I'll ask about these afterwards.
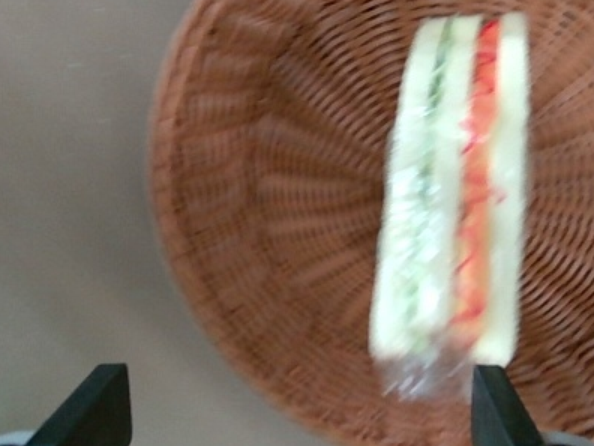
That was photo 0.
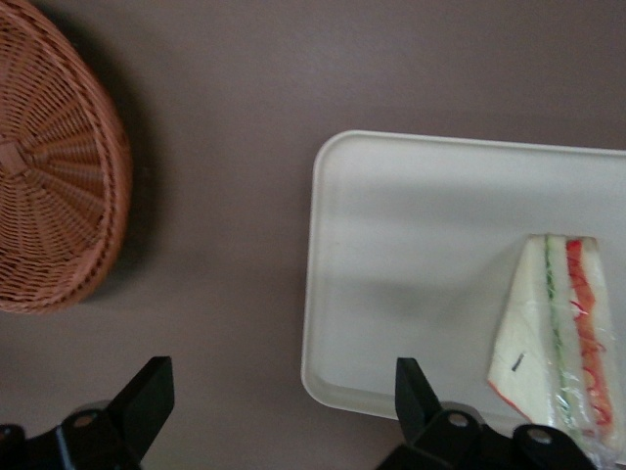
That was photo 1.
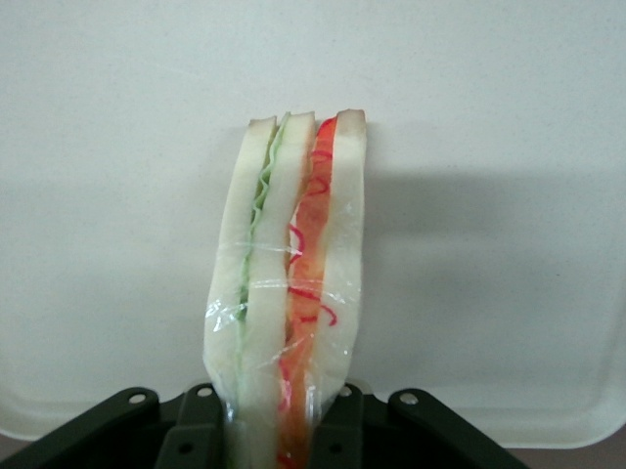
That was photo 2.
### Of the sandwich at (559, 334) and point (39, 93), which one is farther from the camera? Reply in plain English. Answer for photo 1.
Farther: point (39, 93)

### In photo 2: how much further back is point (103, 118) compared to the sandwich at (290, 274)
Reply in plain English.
Point (103, 118) sits 2.5 inches further back.

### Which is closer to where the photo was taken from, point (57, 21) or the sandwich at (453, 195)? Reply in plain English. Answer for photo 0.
Going with the sandwich at (453, 195).

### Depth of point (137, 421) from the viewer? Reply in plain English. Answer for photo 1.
Maybe 4.7 inches.

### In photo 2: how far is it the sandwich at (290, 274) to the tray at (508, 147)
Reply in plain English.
Somewhere around 5.0 inches.

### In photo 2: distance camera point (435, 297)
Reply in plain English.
I'd estimate 7.9 inches.

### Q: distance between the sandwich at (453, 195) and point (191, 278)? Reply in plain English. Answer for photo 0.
Looks like 6.3 inches.

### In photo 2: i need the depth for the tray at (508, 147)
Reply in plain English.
About 7.0 inches.

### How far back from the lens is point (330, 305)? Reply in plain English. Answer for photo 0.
The camera is 13.5 inches from point (330, 305).

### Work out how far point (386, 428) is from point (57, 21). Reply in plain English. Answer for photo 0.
11.9 inches

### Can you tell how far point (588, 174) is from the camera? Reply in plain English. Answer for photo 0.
Somewhere near 10.7 inches.

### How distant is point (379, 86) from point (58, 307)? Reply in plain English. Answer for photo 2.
It's about 8.2 inches.

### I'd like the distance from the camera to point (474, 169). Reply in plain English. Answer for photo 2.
Looks like 7.1 inches.

